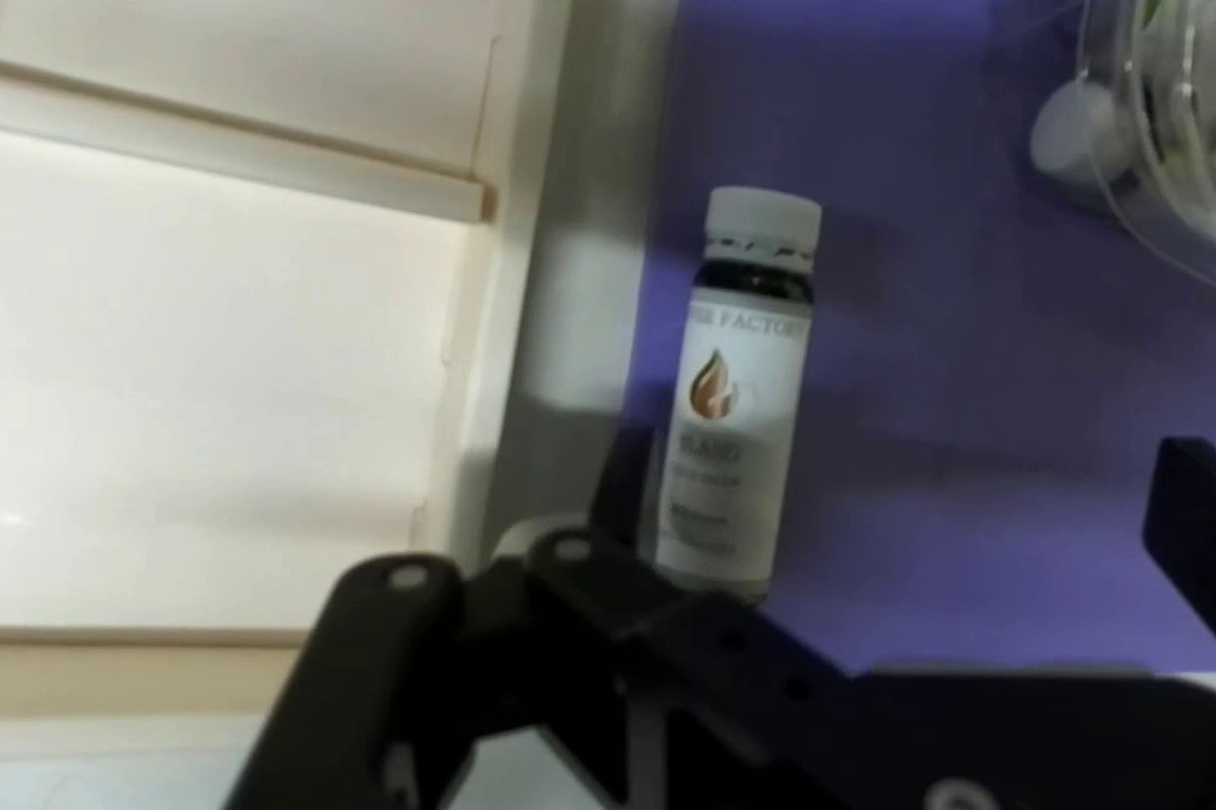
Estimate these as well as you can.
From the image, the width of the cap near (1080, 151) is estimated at 2.0 centimetres.
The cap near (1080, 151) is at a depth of 20.2 centimetres.
